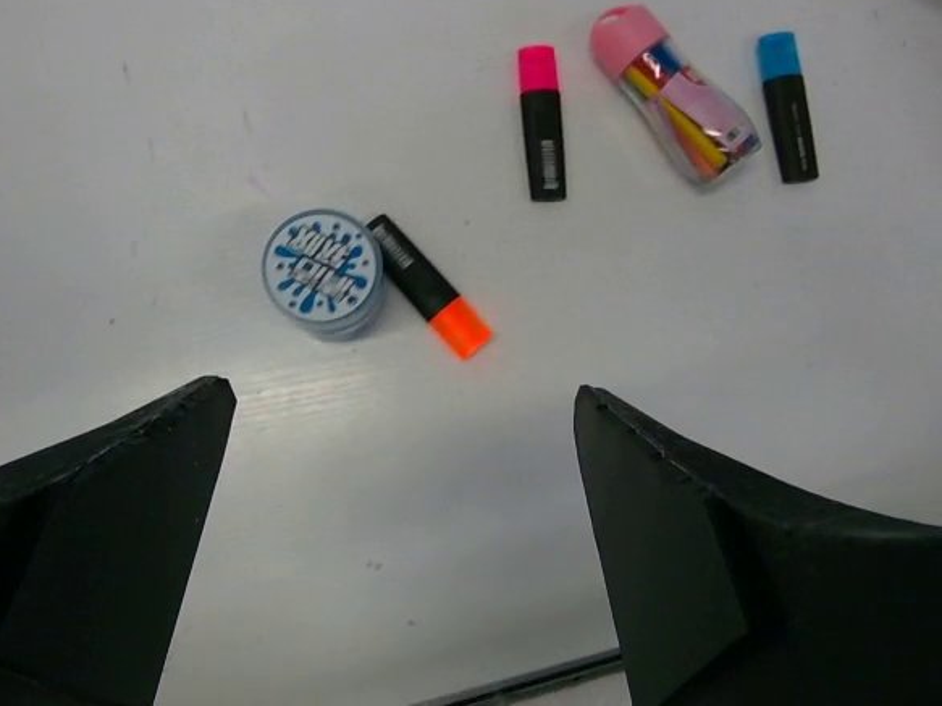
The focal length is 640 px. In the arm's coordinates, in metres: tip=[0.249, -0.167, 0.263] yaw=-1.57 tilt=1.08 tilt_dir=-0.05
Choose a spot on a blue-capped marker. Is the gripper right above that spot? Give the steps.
Blue-capped marker: pixel (777, 47)
Where the gripper would land: (378, 428)
Error right in the picture: about 0.269 m
Error up in the picture: about 0.259 m
Picture right, in the arm's axes = (cos(yaw), sin(yaw)) = (cos(-1.57), sin(-1.57)) = (0.001, -1.000)
Picture up, in the arm's axes = (-sin(yaw), cos(yaw)) = (1.000, 0.001)
Move = error right * picture right + error up * picture up = 0.269 * (0.001, -1.000) + 0.259 * (1.000, 0.001) = (0.259, -0.269) m
Target = tip + move = (0.249, -0.167) + (0.259, -0.269) = (0.508, -0.436) m
Length of the move = sqrt(0.259^2 + (-0.269)^2) = 0.373 m
Lined up (within 0.02 m)? 0.373 >= 0.02, so no
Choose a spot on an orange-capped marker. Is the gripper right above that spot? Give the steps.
Orange-capped marker: pixel (422, 285)
Where the gripper would land: (378, 428)
Error right in the picture: about 0.025 m
Error up in the picture: about 0.087 m
Picture right, in the arm's axes = (cos(yaw), sin(yaw)) = (cos(-1.57), sin(-1.57)) = (0.001, -1.000)
Picture up, in the arm's axes = (-sin(yaw), cos(yaw)) = (1.000, 0.001)
Move = error right * picture right + error up * picture up = 0.025 * (0.001, -1.000) + 0.087 * (1.000, 0.001) = (0.087, -0.025) m
Target = tip + move = (0.249, -0.167) + (0.087, -0.025) = (0.336, -0.192) m
Length of the move = sqrt(0.087^2 + (-0.025)^2) = 0.091 m
Lined up (within 0.02 m)? 0.091 >= 0.02, so no
